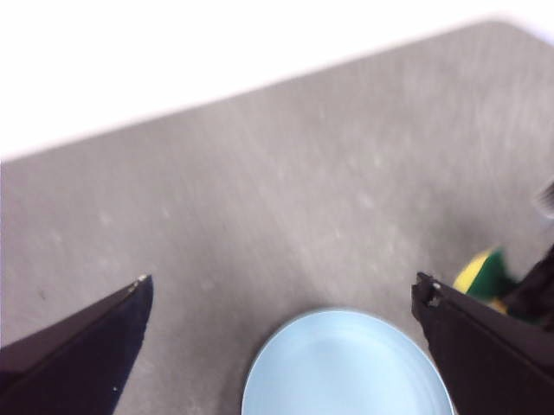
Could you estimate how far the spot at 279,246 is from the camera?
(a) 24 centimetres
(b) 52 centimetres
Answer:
(b) 52 centimetres
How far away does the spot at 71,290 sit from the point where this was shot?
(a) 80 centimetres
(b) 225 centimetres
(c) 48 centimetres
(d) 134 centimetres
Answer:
(c) 48 centimetres
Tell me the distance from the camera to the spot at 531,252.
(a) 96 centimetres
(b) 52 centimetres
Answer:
(b) 52 centimetres
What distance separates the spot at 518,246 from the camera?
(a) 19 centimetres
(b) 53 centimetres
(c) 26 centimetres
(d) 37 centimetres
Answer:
(b) 53 centimetres
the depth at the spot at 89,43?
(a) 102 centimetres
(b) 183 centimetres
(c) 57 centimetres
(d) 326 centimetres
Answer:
(c) 57 centimetres
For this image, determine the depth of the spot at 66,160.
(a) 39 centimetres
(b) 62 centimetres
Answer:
(b) 62 centimetres
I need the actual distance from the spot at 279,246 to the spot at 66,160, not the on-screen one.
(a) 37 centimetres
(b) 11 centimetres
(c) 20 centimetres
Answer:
(a) 37 centimetres
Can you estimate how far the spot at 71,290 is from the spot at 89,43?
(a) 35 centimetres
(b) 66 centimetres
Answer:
(a) 35 centimetres
